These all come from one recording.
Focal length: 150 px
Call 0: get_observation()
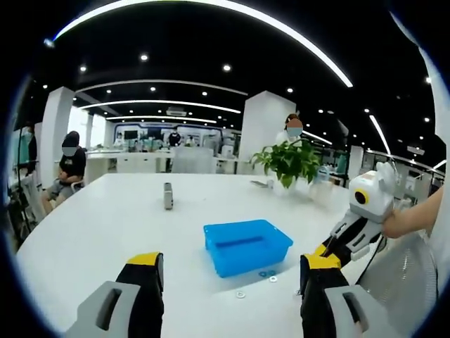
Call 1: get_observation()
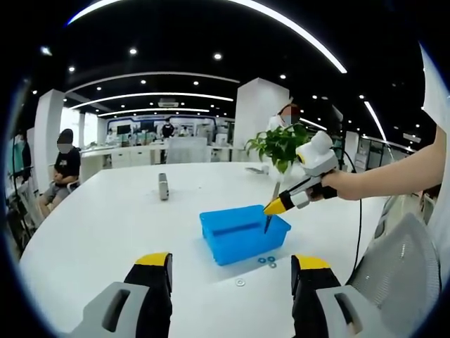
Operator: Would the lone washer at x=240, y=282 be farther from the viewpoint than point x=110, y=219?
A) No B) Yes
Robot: A
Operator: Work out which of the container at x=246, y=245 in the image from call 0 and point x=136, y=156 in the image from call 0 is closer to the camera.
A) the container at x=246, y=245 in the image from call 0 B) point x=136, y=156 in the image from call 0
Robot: A
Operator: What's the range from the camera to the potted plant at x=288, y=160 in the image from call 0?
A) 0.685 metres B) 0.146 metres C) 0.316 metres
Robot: A
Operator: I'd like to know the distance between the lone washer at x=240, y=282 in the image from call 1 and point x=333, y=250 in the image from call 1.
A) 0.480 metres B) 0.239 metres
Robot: B
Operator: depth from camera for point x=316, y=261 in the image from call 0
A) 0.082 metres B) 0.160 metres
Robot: A
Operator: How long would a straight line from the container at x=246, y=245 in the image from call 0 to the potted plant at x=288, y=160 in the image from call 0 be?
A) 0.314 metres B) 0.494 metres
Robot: B
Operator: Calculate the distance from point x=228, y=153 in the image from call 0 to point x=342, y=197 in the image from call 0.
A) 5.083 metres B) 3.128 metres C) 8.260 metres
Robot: B
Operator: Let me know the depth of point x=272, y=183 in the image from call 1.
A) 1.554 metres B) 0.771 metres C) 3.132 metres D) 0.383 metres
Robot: B
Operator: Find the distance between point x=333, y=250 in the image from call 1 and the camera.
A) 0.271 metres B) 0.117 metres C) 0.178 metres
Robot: A
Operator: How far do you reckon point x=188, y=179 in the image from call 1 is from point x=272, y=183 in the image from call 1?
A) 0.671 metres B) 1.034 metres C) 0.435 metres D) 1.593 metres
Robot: C
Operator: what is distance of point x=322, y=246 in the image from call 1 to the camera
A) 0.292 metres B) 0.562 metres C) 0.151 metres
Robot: A
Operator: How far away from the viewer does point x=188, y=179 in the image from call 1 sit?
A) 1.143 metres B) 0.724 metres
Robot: B
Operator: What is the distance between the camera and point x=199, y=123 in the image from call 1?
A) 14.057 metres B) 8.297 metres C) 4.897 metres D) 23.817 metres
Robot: C
